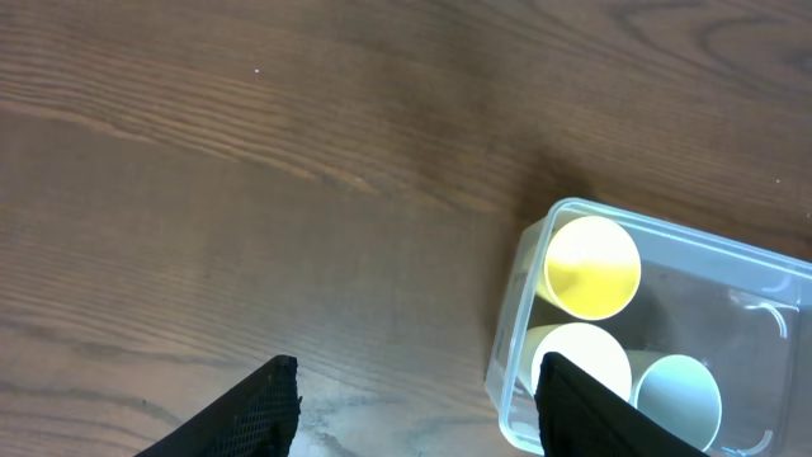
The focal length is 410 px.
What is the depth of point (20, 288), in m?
0.37
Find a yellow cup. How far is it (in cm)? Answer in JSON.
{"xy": [590, 281], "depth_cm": 33.5}
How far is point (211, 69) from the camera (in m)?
0.40
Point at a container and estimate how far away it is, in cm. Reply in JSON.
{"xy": [717, 310], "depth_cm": 40.4}
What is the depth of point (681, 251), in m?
0.35
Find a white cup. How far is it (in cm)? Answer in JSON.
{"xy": [675, 389], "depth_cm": 32.8}
